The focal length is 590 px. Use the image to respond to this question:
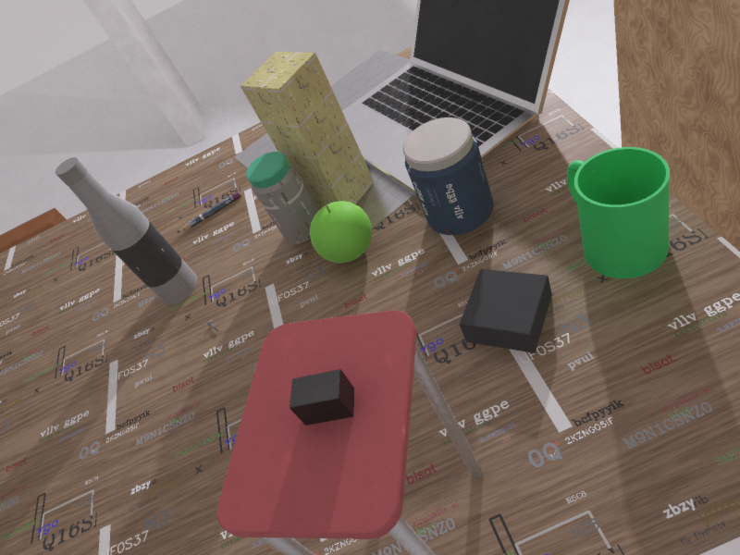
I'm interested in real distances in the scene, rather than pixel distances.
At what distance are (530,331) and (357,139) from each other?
47.2cm

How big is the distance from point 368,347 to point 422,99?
0.65 metres

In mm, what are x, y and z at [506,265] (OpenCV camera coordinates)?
(154, -14, 662)

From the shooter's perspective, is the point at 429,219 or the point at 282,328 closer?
the point at 282,328

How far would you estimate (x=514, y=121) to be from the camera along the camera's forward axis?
801 millimetres

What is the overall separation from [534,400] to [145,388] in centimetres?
47.5

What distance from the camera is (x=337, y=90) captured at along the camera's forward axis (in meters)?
1.05

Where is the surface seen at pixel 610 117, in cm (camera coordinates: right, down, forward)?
(85.2, -56.9, 208.6)

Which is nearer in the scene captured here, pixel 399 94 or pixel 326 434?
pixel 326 434

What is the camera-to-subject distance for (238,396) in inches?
26.64

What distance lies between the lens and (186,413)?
688 millimetres

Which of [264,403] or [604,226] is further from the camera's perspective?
[604,226]

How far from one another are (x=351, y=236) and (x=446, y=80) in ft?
1.21

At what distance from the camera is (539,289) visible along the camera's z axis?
0.58 meters

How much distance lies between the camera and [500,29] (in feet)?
2.68

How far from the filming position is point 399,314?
36.7 centimetres

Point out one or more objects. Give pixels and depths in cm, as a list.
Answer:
- mug (622, 228): 54.4 cm
- jar (449, 176): 64.4 cm
- box (309, 127): 72.1 cm
- bottle (130, 236): 73.8 cm

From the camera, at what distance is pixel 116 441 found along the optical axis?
698 mm
